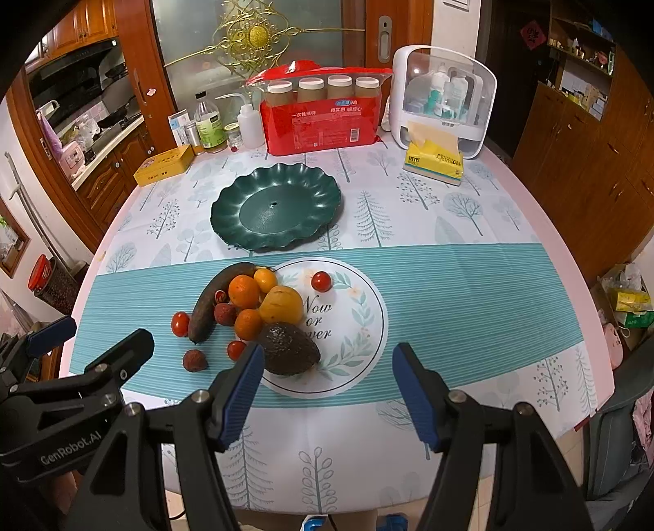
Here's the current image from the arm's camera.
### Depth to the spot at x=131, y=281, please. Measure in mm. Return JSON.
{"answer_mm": 372}

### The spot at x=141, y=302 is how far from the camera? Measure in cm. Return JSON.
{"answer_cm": 34.7}

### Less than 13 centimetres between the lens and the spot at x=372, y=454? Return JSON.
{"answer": false}

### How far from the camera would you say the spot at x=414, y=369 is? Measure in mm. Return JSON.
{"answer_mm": 95}

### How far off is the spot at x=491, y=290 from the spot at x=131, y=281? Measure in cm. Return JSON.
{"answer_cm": 64.1}

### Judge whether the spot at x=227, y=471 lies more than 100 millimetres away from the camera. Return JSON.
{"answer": true}

